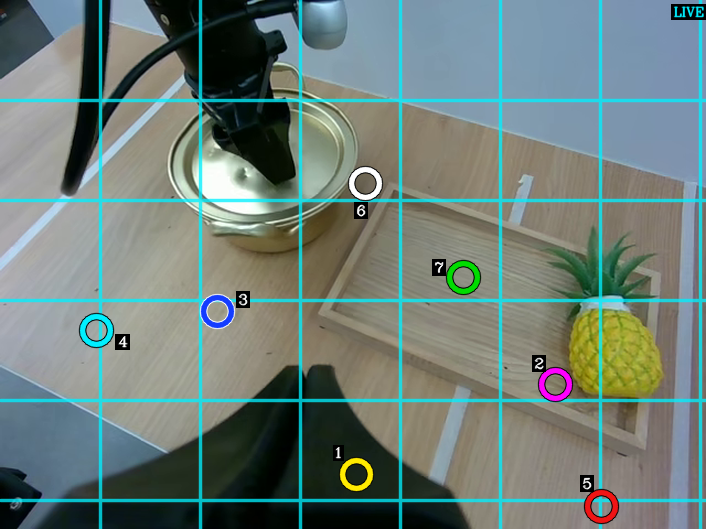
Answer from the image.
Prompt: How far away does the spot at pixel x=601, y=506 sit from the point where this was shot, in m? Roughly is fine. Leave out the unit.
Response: 0.30

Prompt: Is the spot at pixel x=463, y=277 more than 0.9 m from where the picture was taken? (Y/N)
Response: N

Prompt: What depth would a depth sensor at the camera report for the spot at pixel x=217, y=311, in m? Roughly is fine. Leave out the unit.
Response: 0.38

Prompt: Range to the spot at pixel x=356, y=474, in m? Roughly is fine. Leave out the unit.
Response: 0.06

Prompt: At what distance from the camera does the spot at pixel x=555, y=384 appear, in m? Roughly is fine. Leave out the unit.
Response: 0.34

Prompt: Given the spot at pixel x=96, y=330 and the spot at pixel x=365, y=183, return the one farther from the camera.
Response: spot at pixel x=365, y=183

